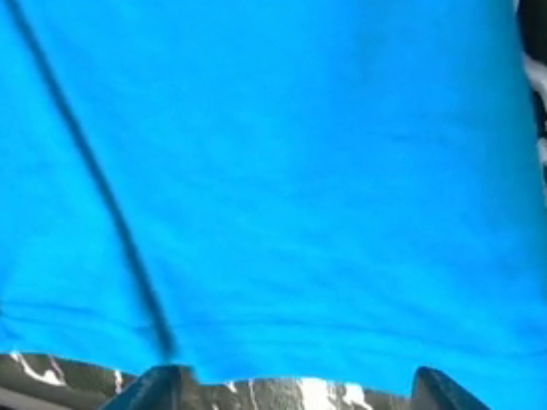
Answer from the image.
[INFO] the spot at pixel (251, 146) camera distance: 19.4 cm
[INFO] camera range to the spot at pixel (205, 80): 19.0 cm
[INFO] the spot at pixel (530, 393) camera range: 18.5 cm
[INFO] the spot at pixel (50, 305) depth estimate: 28.0 cm
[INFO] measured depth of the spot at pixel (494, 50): 15.1 cm
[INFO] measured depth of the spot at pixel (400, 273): 18.9 cm
